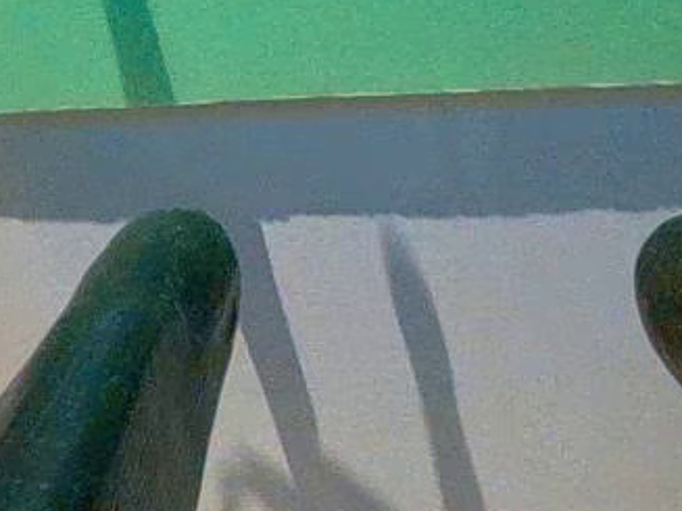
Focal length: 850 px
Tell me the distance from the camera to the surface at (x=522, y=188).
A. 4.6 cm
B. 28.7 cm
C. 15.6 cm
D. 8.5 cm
B.
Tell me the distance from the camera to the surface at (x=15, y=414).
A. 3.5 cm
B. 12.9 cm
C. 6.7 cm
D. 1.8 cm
C.
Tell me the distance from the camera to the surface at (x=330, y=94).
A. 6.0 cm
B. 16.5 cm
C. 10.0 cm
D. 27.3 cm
D.
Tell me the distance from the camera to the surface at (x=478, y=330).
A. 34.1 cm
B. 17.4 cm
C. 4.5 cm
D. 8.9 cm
A.
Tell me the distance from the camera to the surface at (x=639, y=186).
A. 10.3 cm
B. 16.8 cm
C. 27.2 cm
C.
